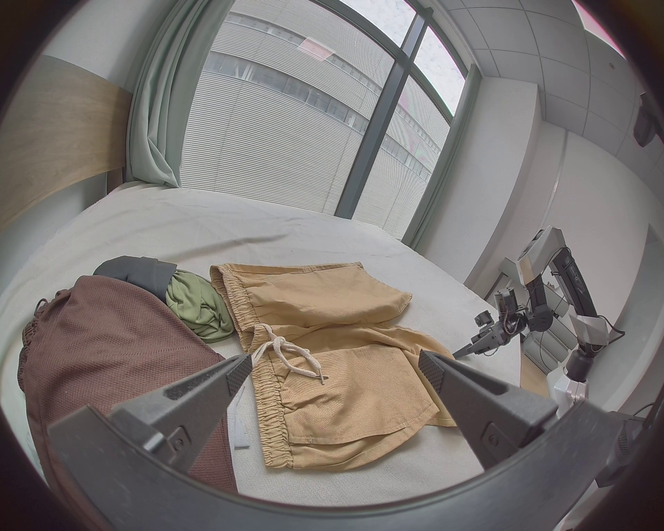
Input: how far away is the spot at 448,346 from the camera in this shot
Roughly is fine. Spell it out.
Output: thirty-nine centimetres
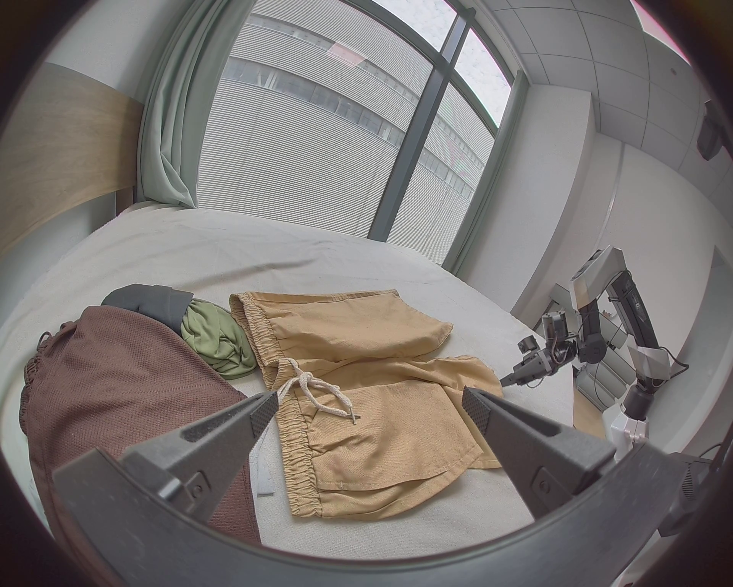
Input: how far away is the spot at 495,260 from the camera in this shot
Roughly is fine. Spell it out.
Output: one hundred seventy-eight centimetres
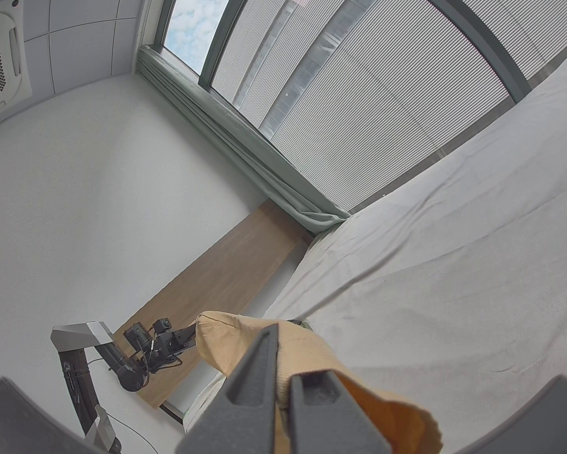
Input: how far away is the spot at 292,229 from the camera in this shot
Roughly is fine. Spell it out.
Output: one hundred fifty-two centimetres
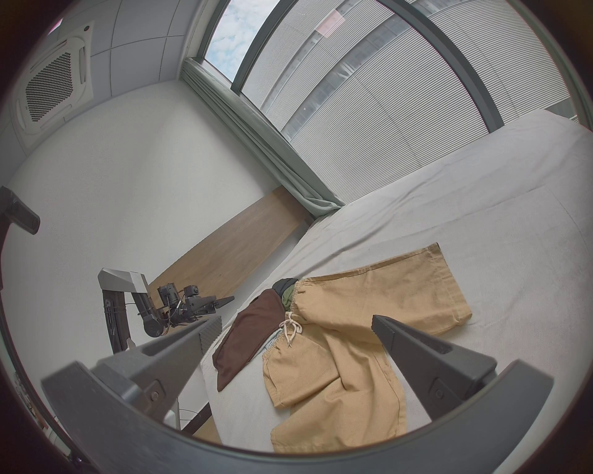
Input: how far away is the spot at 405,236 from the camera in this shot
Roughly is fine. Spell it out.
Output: forty-four centimetres
